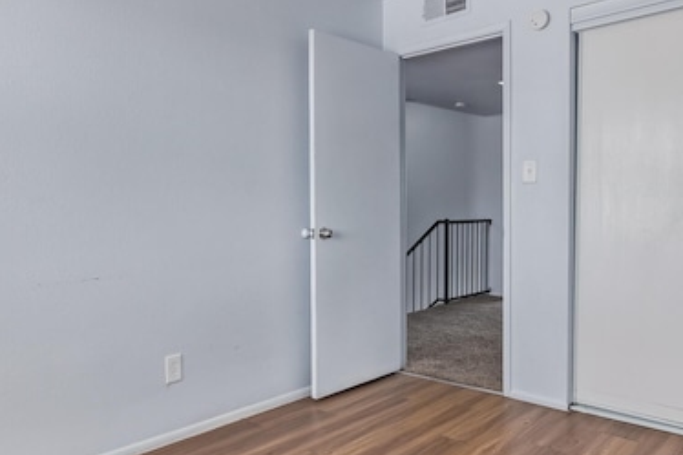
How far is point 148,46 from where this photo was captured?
8.06 ft

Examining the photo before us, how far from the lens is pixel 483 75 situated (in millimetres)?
4999

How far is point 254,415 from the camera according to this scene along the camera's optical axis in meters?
2.92

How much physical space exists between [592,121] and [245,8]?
1.86 metres

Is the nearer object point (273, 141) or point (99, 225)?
point (99, 225)

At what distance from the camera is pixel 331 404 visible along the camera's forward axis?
10.2 ft

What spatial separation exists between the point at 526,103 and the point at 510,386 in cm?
156

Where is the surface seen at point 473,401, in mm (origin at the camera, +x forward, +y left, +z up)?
(3106, -723, -941)

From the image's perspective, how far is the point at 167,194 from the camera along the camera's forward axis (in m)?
2.54

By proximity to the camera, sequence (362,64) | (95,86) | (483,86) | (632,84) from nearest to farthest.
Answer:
1. (95,86)
2. (632,84)
3. (362,64)
4. (483,86)

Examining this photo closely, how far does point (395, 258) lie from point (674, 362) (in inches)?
63.8

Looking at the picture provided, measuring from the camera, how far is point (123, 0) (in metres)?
2.37

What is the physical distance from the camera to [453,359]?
4.01 meters

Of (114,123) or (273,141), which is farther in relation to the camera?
(273,141)

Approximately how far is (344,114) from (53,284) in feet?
5.69

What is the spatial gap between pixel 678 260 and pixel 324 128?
1.86 metres

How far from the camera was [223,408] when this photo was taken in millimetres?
2818

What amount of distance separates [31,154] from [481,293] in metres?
5.94

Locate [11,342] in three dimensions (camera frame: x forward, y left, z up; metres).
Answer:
(2.10, 1.21, -0.42)

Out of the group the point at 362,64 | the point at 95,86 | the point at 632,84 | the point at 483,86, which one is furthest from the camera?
the point at 483,86

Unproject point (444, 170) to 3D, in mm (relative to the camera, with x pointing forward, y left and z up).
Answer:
(6982, -1284, 713)

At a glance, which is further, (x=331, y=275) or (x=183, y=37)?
(x=331, y=275)

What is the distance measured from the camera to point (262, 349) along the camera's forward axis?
9.80 ft
